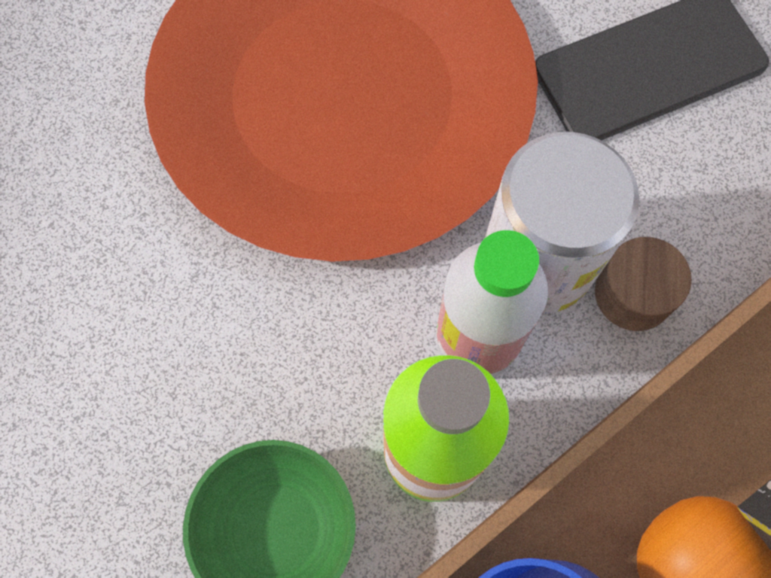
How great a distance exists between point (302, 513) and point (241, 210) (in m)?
0.20

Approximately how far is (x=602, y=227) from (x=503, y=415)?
0.12m

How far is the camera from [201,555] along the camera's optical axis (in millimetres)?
484

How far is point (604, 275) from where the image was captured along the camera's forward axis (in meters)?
0.54

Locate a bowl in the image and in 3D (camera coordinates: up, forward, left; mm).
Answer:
[269, 515], at (-134, 511, 68)

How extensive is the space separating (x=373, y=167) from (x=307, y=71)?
0.09m

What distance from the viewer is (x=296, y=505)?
0.51 metres

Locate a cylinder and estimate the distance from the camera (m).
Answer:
(643, 284), 0.523 m

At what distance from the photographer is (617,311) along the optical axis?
0.53 m

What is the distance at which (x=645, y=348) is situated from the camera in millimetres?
548

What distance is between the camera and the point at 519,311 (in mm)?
435

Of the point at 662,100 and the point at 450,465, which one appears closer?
the point at 450,465

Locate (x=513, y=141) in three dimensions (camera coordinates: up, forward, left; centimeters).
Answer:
(9.7, 57.1, -8.4)

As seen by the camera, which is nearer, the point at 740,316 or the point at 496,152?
the point at 740,316

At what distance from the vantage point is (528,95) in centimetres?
58.0

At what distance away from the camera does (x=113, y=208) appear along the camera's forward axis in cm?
57.9

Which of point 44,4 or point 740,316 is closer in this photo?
point 740,316

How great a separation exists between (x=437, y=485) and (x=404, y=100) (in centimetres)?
28.7

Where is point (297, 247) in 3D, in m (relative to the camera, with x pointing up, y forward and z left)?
(0.026, 0.547, 0.056)
